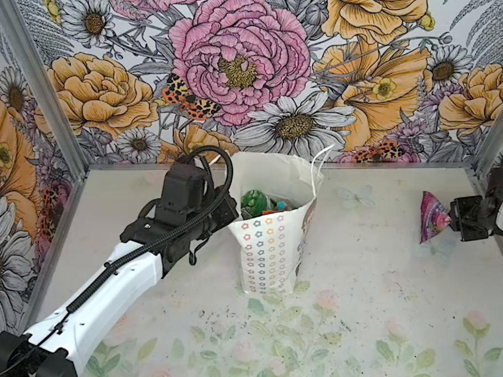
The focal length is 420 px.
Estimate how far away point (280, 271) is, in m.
0.901
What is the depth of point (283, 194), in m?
1.009
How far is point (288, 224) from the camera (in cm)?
81.3
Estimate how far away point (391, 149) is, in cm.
124.2
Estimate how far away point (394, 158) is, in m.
1.277
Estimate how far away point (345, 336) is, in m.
0.913
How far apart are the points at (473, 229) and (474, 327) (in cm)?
21.7
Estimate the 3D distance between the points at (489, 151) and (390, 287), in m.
0.545
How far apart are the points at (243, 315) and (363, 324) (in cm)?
26.8
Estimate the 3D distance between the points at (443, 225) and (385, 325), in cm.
28.3
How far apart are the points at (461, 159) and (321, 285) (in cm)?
63.2
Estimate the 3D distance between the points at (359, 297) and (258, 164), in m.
0.388
